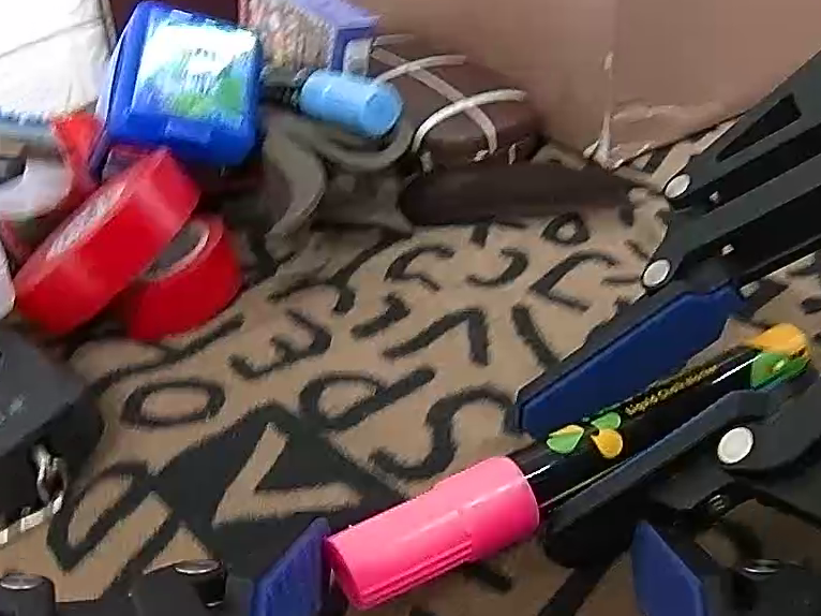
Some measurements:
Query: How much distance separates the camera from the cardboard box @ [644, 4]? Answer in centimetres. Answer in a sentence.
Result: From the viewpoint of this photo, the cardboard box @ [644, 4] is 26.5 cm away.
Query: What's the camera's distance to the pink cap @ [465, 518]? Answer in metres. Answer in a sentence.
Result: The z-distance from the camera to the pink cap @ [465, 518] is 0.148 m.
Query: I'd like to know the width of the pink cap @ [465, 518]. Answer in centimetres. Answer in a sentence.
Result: Side to side, the width of the pink cap @ [465, 518] is about 1.5 cm.
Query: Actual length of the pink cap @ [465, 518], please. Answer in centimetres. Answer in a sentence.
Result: Based on the photo, the length of the pink cap @ [465, 518] is estimated at 4.0 cm.
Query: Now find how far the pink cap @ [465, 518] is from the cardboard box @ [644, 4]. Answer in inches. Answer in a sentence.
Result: The vector from the cardboard box @ [644, 4] to the pink cap @ [465, 518] has a length of 8.0 in.
